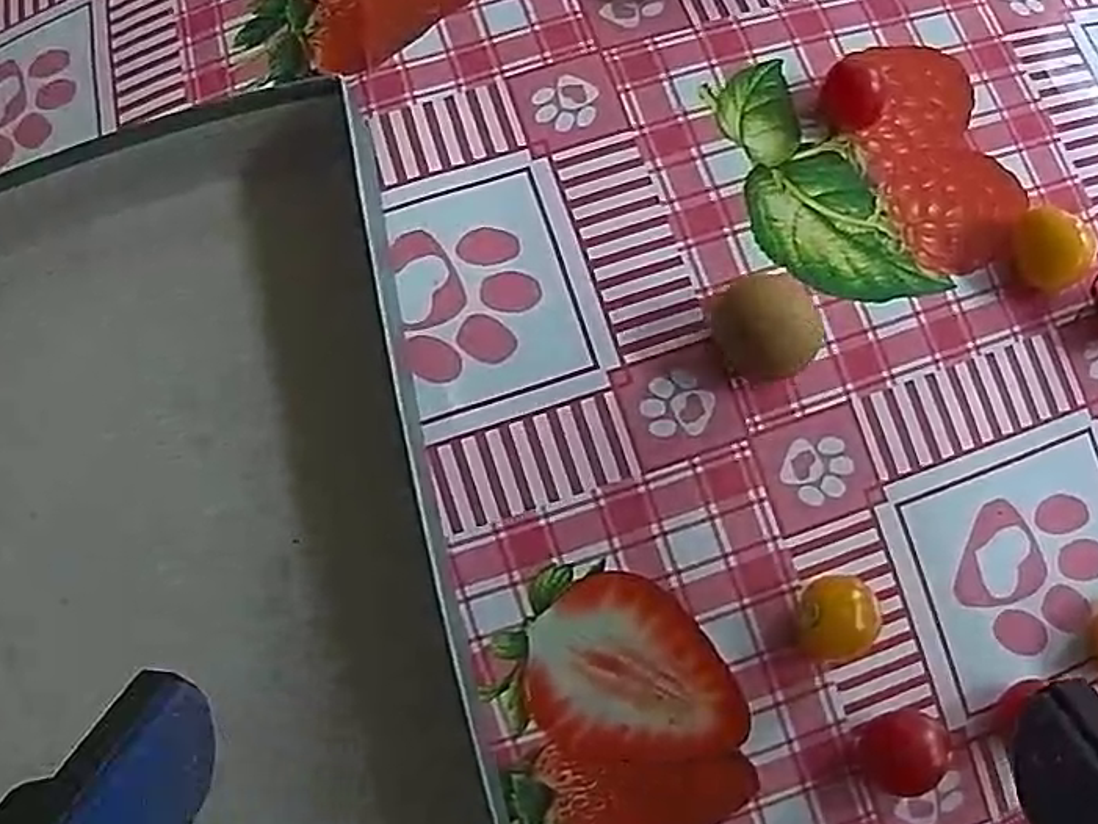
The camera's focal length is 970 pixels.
Query: what depth is the pale round fruit at [768, 326] at
Report lengths in metres.
Result: 0.246 m
Query: What's the grasp width for the pale round fruit at [768, 326] (metres)?
Result: 0.028 m
Query: From the camera, how far is the yellow cherry tomato at [837, 608] (metres)?
Result: 0.231 m
Query: What's the camera's distance to the white rectangular tray (metres)?
Result: 0.253 m
